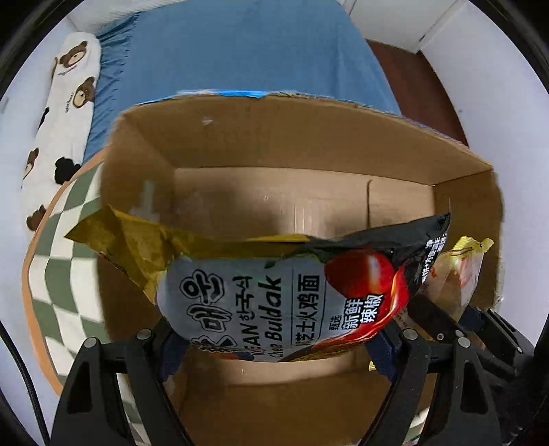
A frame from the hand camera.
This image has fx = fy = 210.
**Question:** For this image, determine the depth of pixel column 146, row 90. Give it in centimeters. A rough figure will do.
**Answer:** Around 51 cm.

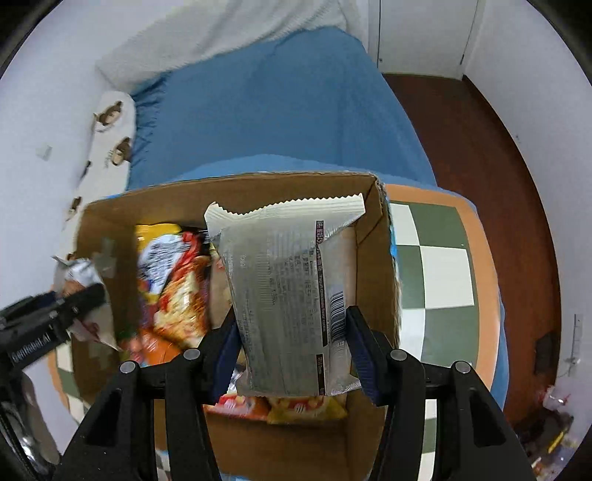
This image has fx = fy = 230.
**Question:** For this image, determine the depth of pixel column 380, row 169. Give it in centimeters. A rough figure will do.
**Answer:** Around 59 cm.

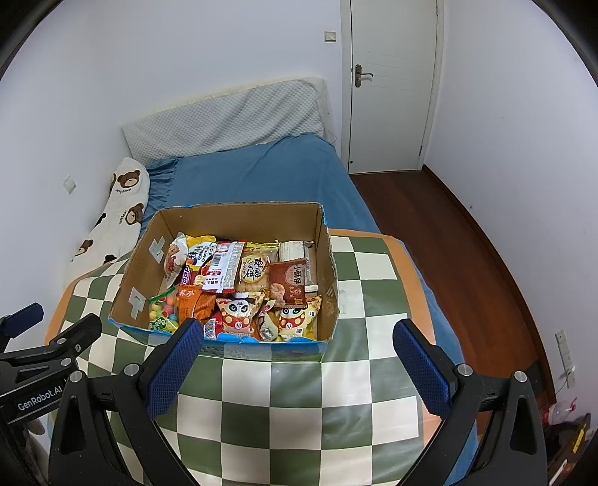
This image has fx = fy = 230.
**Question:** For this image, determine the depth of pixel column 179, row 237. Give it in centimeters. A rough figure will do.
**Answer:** Around 42 cm.

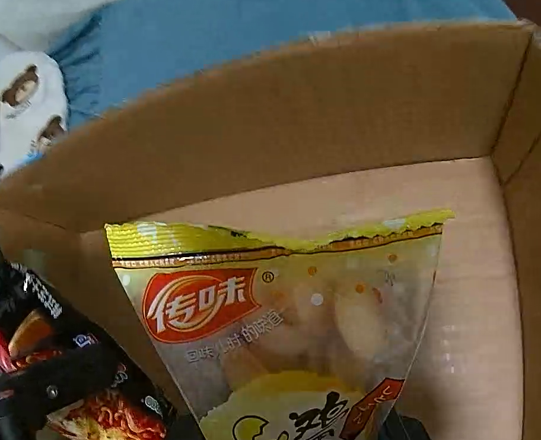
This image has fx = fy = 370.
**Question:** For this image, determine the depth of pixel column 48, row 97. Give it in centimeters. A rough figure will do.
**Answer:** Around 101 cm.

